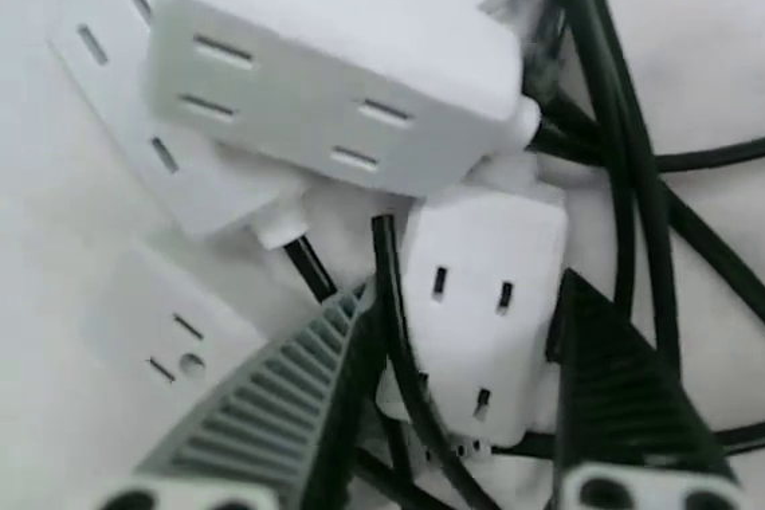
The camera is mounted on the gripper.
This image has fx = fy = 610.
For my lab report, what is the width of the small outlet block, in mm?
About 26 mm.

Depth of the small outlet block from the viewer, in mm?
About 109 mm.

